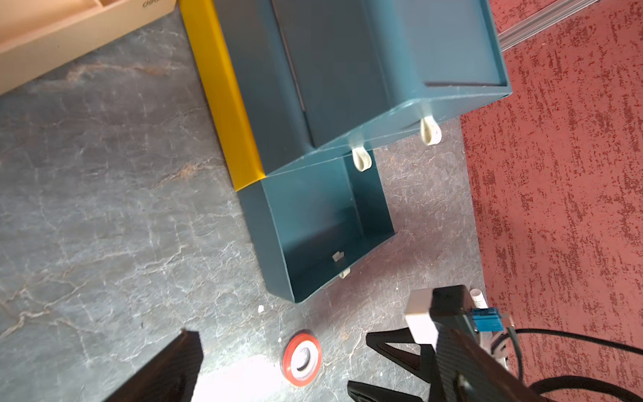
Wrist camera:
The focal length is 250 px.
<question>Is the spot at [46, 4] more than 100 millimeters from where the picture was taken? True or false?</question>
<answer>true</answer>
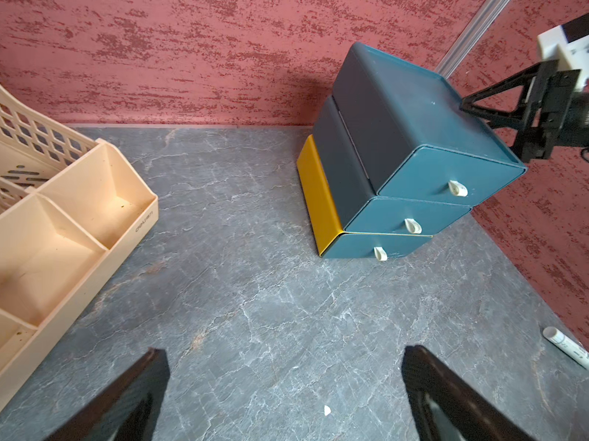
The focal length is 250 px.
<question>Is the spot at [287, 118] more than 2000 millimeters from where the picture was taken? True or false?</question>
<answer>false</answer>
